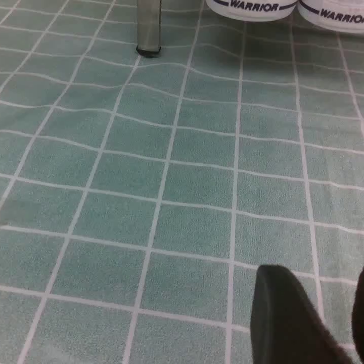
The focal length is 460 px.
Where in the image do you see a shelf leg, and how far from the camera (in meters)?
(148,28), 0.400 meters

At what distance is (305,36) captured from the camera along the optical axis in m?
0.472

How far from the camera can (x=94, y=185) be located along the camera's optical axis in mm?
296

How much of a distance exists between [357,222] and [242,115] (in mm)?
123

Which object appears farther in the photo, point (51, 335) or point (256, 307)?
point (51, 335)

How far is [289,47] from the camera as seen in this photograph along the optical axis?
45.3 cm

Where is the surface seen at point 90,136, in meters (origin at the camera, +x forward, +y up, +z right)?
(0.330, 0.034, -0.067)

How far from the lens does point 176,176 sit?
0.309 m

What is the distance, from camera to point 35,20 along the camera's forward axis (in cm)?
45.2

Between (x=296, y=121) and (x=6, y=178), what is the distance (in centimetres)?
22.2

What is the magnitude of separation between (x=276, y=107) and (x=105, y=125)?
139 millimetres

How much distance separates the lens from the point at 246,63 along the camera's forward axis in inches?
16.68

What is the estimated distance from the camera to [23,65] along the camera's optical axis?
0.391 m

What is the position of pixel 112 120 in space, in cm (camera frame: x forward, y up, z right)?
(34.6, 4.7, -5.3)

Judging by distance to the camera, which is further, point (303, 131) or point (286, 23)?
point (286, 23)

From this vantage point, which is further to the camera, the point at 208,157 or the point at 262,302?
the point at 208,157

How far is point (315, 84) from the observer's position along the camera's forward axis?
1.347 ft

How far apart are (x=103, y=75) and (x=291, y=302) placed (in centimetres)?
32.8
